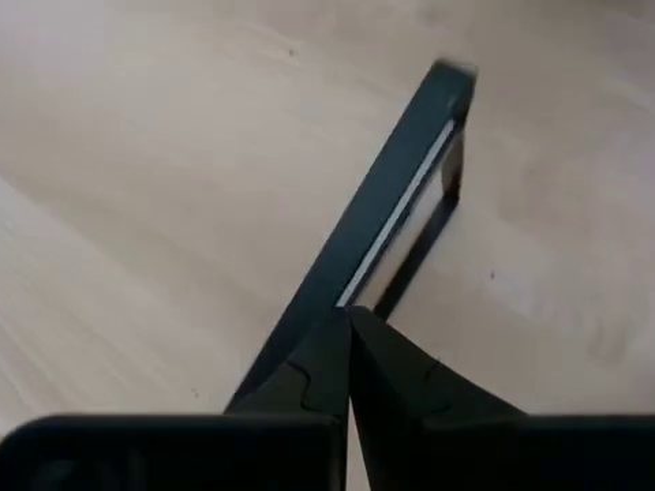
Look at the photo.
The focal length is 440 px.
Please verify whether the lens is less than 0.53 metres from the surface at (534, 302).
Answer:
yes
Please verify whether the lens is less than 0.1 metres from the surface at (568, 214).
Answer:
no
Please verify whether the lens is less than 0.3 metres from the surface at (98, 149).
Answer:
yes
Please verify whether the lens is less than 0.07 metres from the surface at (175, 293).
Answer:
no
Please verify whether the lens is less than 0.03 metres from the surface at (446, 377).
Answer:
no
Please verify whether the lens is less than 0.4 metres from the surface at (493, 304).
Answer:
yes
